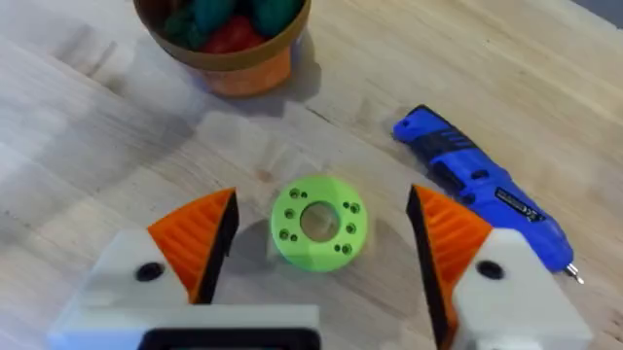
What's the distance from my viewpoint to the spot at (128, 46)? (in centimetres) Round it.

37 centimetres

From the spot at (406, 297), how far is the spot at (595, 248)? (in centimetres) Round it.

21 centimetres

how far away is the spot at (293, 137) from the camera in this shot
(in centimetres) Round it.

36 centimetres

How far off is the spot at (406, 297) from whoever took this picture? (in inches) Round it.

13 inches

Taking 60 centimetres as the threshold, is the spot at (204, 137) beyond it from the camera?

no

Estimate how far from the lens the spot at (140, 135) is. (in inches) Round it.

14 inches

